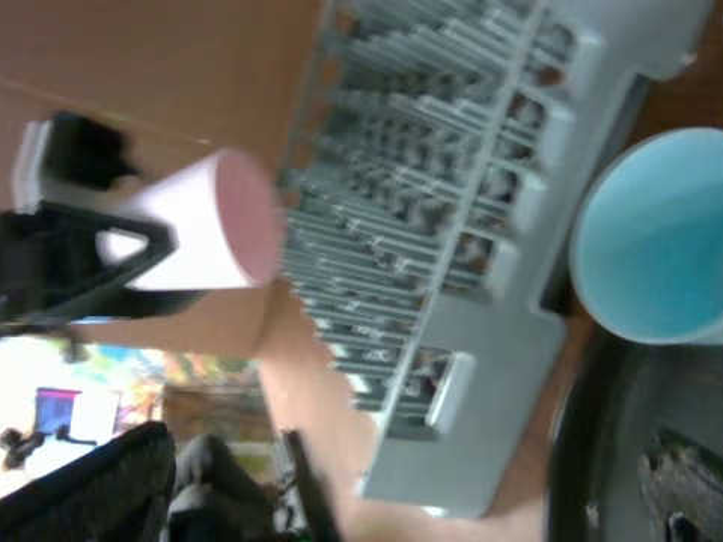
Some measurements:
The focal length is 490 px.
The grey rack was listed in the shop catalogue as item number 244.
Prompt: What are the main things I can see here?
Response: There is a grey slotted rack, a pink cup, a light-blue cup and a black gripper.

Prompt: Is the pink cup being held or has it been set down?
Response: Being held

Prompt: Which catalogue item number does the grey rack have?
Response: Item number 244

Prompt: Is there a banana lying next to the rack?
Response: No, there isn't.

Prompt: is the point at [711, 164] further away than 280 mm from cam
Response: No.

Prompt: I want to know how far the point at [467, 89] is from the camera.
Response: 437 mm.

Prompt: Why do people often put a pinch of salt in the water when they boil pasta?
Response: It seasons the pasta as it cooks.

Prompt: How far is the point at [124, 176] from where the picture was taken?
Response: 352 mm.

